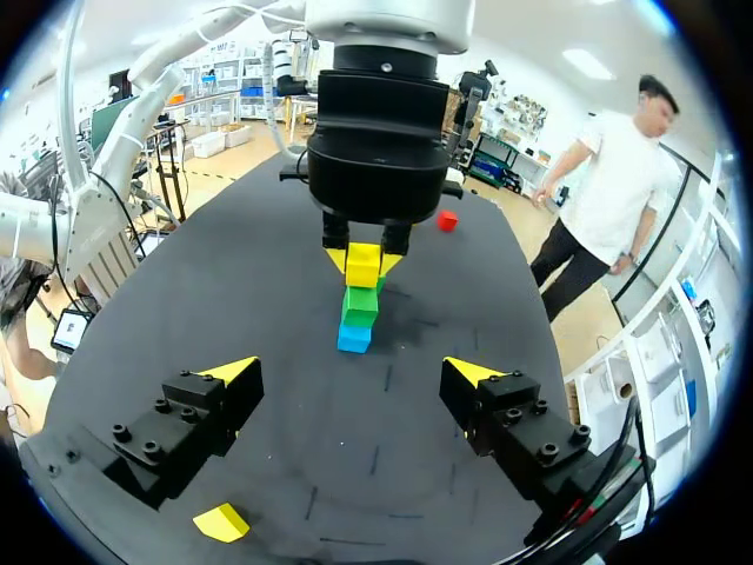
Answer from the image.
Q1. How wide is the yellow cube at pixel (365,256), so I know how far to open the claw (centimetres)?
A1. 3.0 centimeters.

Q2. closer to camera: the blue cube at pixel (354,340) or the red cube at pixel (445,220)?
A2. The blue cube.

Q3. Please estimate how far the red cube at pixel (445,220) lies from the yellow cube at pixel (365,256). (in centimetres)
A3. 30.2 centimeters.

